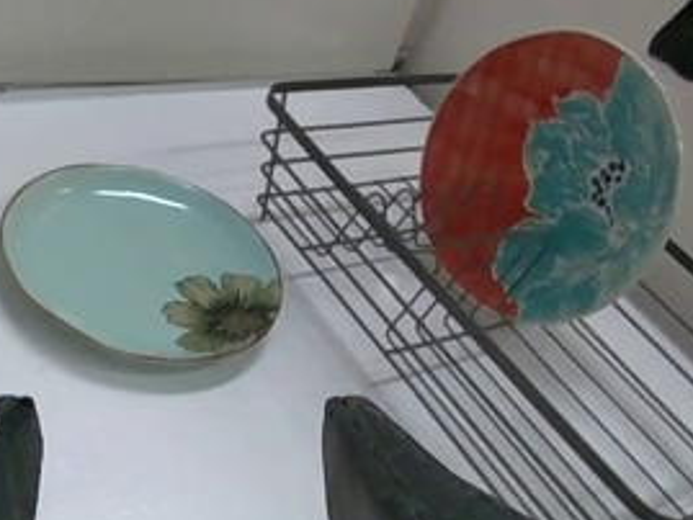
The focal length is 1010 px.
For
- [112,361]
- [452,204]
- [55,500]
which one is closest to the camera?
[55,500]

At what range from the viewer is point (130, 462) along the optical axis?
567 mm

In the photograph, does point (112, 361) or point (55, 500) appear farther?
point (112, 361)

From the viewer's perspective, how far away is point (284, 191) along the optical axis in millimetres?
838

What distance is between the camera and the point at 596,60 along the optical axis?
2.396 feet

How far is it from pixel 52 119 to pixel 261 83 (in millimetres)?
259

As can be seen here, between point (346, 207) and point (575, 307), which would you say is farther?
point (346, 207)

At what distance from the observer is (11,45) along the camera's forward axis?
79.8 centimetres

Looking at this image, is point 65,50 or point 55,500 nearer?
point 55,500

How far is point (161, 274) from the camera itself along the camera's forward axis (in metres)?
0.693

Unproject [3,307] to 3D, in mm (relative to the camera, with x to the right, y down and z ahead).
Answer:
(-216, 30, 616)

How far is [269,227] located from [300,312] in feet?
0.310

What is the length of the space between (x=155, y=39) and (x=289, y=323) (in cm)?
32.5

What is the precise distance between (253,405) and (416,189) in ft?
1.126

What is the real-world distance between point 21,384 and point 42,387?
0.040 feet

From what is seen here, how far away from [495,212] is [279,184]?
181 millimetres

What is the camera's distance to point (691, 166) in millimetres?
931

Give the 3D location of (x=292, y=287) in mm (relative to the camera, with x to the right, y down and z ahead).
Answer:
(-42, 20, 750)

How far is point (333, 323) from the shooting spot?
2.422ft

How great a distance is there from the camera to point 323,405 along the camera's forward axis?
66.7 centimetres

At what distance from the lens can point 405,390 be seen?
0.716 meters

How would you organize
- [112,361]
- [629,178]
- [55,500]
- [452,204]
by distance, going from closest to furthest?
[55,500] < [112,361] < [629,178] < [452,204]

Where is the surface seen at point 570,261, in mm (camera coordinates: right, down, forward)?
(159, 2, 752)
